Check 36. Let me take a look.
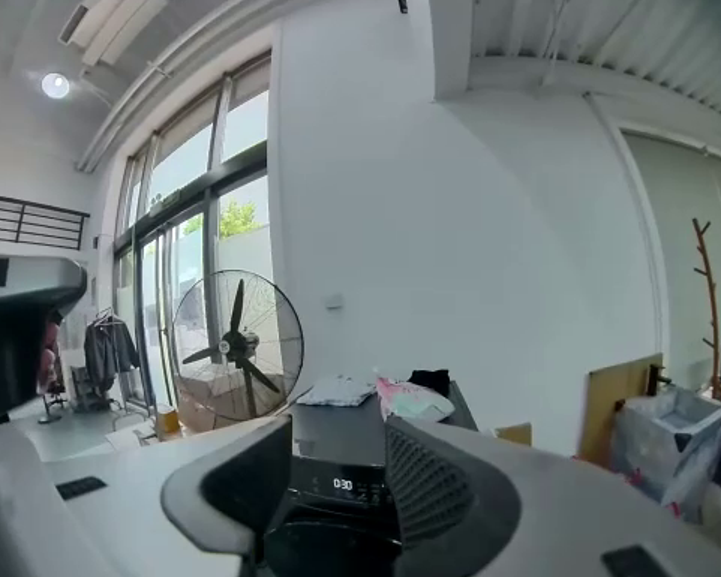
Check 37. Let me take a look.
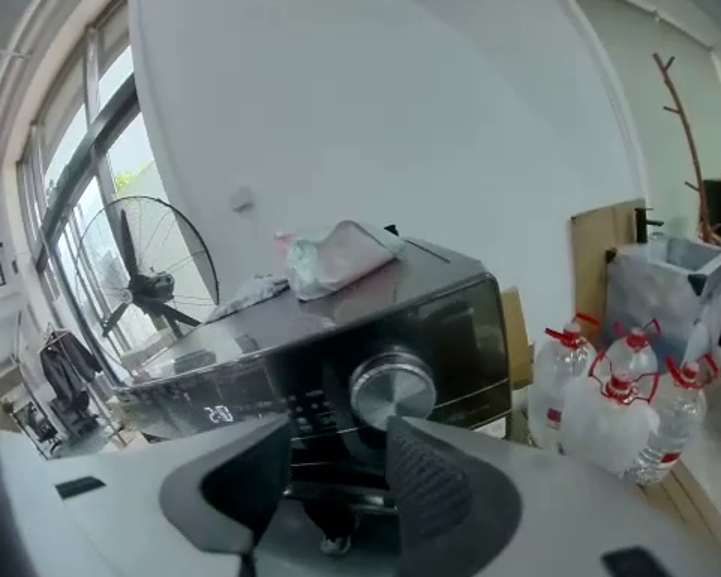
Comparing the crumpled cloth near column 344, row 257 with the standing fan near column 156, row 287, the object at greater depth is the standing fan.
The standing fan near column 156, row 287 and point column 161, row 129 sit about 3.1 ft from each other.
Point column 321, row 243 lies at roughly 0.9 ft from the camera.
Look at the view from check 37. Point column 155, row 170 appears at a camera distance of 4.2 ft.
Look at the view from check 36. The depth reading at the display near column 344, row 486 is 1.3 ft.
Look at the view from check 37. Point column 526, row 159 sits 3.1 ft from the camera.
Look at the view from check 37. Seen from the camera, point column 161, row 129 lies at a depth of 2.9 ft.
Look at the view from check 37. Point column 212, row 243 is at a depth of 3.4 ft.
